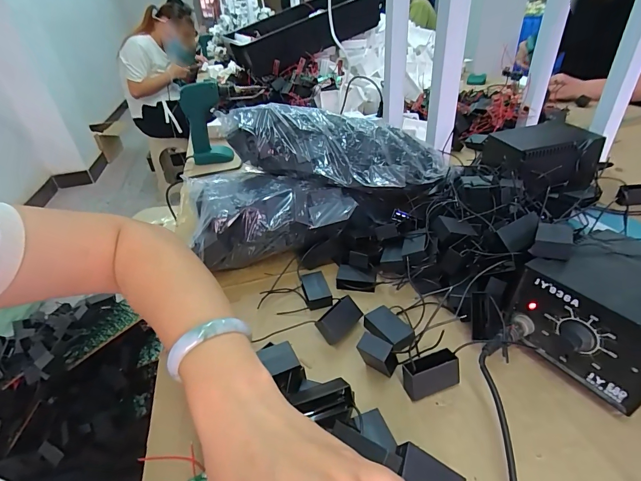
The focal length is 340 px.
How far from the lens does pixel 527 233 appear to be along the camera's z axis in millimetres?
359

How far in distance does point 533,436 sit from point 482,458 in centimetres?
4.8

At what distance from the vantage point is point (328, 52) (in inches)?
45.27

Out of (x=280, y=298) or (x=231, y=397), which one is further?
(x=280, y=298)

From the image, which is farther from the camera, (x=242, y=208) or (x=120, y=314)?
(x=120, y=314)

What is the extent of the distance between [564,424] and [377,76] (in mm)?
1067

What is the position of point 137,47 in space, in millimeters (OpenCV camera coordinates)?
(-990, -1042, 1861)

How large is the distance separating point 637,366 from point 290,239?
1.159ft

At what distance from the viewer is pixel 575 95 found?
3.459 feet

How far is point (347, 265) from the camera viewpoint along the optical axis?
1.459ft

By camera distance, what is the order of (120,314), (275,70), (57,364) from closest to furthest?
(57,364) < (120,314) < (275,70)

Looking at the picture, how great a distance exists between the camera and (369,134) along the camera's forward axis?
1.605ft

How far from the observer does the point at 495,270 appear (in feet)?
1.177

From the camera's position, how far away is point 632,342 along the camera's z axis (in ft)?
0.851

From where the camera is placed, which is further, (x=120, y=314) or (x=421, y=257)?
(x=120, y=314)

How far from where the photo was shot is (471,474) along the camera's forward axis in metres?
0.259

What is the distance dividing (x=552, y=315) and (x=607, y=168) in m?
0.481

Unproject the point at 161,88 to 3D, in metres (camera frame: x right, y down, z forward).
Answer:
(-0.929, -0.887, 2.011)

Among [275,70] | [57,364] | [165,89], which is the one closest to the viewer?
[57,364]

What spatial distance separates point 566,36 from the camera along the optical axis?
1.195 meters

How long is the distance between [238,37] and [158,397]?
1141mm

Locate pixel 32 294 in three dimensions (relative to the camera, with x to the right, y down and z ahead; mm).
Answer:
(-227, 42, 271)

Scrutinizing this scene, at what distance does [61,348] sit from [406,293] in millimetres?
668
